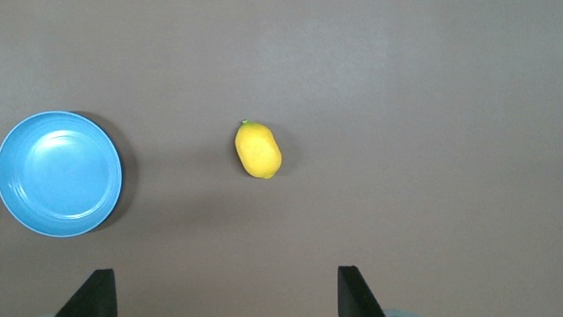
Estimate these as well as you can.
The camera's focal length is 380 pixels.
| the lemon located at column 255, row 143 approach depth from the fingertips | 37.1 cm. |
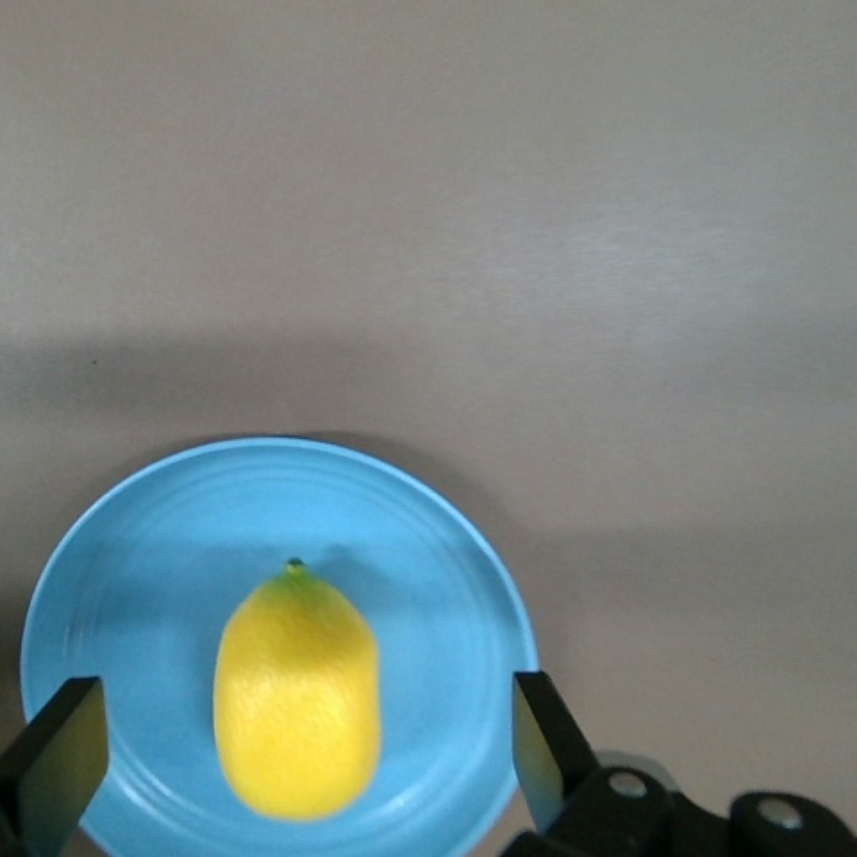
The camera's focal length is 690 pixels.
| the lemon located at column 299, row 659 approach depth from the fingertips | 5.9 cm. |
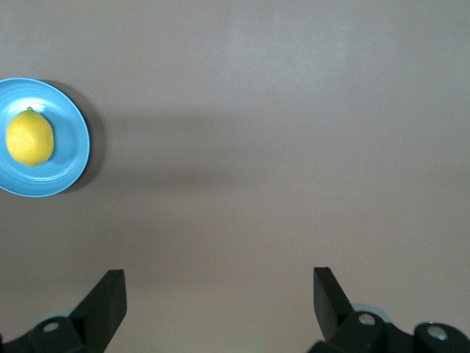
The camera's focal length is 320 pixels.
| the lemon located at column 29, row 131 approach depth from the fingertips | 32.4 cm. |
